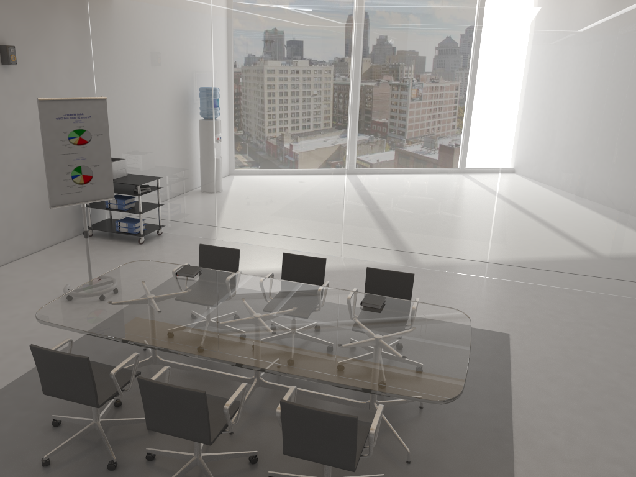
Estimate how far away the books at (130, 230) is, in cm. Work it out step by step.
Opposite edges: (115, 230), (145, 227)
Physical size ≈ 42.4 cm
Size in pixels = √((145 - 115)² + (230 - 227)²) = 30 px
Focal length ≈ 550 px
Distance = focal length × physical size / size in pixels = 550 × 42.4 / 30 = 777.3 cm
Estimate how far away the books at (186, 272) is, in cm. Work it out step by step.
Opposite edges: (177, 269), (200, 273)
Physical size ≈ 20.1 cm
Size in pixels = √((200 - 177)² + (273 - 269)²) = 23 px
Distance = focal length × physical size / size in pixels = 550 × 20.1 / 23 = 480.7 cm
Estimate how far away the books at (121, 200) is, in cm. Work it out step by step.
Opposite edges: (105, 201), (134, 198)
Physical size ≈ 41.6 cm
Size in pixels = √((134 - 105)² + (201 - 198)²) = 29 px
Distance = focal length × physical size / size in pixels = 550 × 41.6 / 29 = 789.0 cm
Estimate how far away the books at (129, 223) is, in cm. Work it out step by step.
Opposite edges: (115, 222), (139, 222)
Physical size ≈ 34.6 cm
Size in pixels = 139 - 115 = 24 px
Distance = focal length × physical size / size in pixels = 550 × 34.6 / 24 = 792.9 cm
